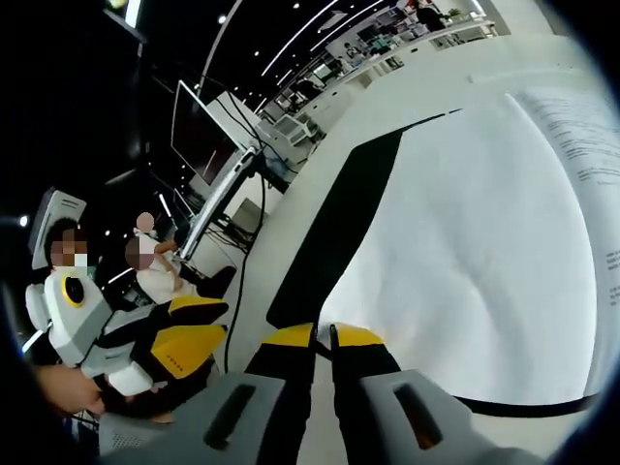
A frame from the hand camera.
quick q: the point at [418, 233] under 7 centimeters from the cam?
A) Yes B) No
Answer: B)
